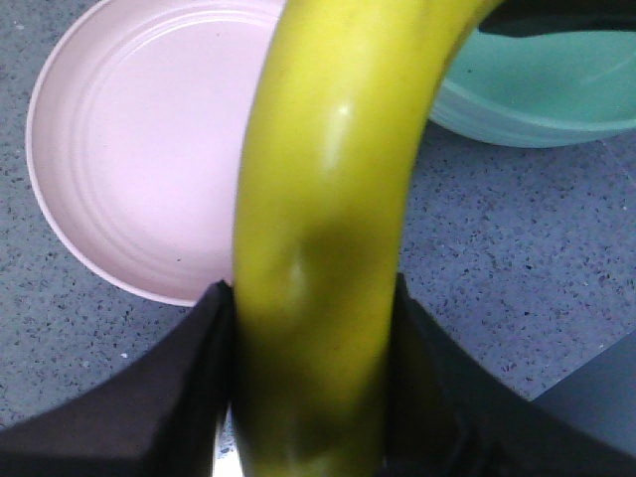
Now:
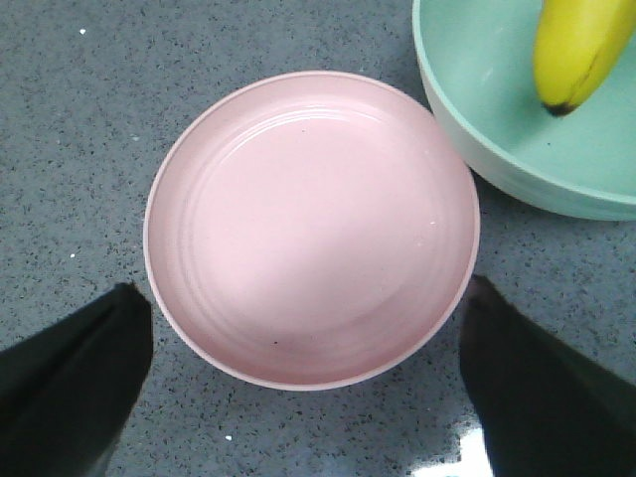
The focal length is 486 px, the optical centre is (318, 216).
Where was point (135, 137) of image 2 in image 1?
[20, 25]
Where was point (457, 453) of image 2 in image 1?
hidden
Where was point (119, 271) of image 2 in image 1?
[1, 178]
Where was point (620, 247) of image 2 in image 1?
[524, 178]
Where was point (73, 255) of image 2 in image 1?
out of view
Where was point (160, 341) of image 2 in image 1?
[48, 255]
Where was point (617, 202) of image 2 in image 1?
[526, 123]
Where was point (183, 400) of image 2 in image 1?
[74, 318]
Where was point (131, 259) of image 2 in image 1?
[14, 165]
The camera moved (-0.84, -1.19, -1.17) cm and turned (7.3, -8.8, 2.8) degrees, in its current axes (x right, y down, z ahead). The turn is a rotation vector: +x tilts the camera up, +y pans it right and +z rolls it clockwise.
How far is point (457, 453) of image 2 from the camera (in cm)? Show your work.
Match in image 1: hidden, so can't triangulate
Depth by eye ≈ 25.7 cm
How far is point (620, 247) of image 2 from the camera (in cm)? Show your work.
Match in image 1: (524, 178)
Lens distortion: small
Corrected for the turn = (524, 178) rotated by (-7.3, 8.8, -2.8) degrees = (617, 227)
Disparity in y = 227 - 247 = -20 px
Pixels from centre = 227 - 216 = 11 px
Depth = (focal length × move down - pixels from centre × move ahead) / disparity = (486 × (-1.19) - 11 × (-1.17)) / (-20) = (-578.34 - (-12.87)) / (-20) = -565.47 / (-20) = 28.3 cm
